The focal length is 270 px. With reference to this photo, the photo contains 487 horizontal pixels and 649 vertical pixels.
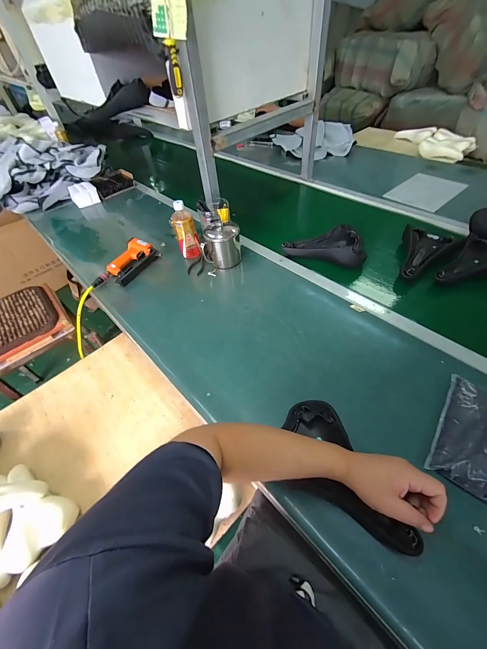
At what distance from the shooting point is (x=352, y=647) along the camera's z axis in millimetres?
389

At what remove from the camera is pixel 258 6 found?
0.76 m

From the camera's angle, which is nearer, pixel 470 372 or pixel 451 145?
pixel 470 372

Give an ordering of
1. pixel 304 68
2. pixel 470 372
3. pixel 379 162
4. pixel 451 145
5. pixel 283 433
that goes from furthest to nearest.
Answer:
pixel 451 145
pixel 379 162
pixel 304 68
pixel 470 372
pixel 283 433

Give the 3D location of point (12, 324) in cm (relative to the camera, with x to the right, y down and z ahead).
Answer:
(-95.3, 0.1, 110.6)

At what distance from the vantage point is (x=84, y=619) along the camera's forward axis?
12.7 cm

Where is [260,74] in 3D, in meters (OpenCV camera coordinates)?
(0.056, -0.823, 0.881)

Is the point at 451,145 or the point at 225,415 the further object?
the point at 451,145

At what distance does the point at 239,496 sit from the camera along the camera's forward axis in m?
0.66

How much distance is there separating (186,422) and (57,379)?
0.56 metres

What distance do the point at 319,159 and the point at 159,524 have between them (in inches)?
68.52

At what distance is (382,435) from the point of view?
0.51 metres

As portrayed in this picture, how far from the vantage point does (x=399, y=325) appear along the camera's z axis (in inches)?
27.31

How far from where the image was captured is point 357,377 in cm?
59.6

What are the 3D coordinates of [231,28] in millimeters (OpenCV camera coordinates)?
(-33, -841, 760)

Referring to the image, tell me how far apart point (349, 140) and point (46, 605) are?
1.87 m

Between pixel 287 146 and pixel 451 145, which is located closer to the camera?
pixel 287 146

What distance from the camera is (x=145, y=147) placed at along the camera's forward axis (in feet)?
7.42

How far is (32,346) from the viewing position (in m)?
1.07

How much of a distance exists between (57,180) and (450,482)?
5.998 feet

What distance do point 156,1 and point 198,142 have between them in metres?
0.29

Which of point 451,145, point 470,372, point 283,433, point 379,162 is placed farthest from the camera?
point 451,145

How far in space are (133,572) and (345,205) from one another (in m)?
1.39
